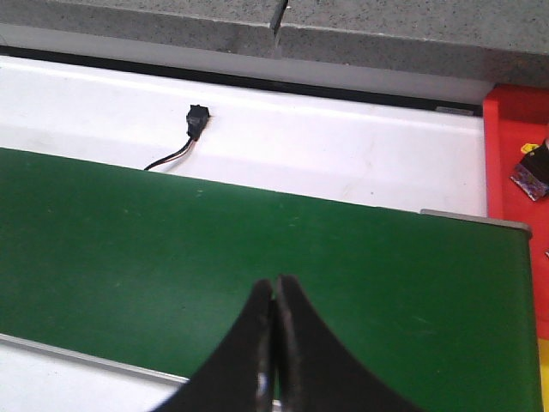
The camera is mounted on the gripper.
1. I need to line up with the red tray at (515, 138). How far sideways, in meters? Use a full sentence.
Laterally, the red tray at (515, 138) lies away from the gripper tips by 0.241 metres to the right.
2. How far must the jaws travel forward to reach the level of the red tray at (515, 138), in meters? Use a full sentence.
The forward offset of the red tray at (515, 138) from the gripper's fingertips along the gripper's pointing direction is 0.328 metres.
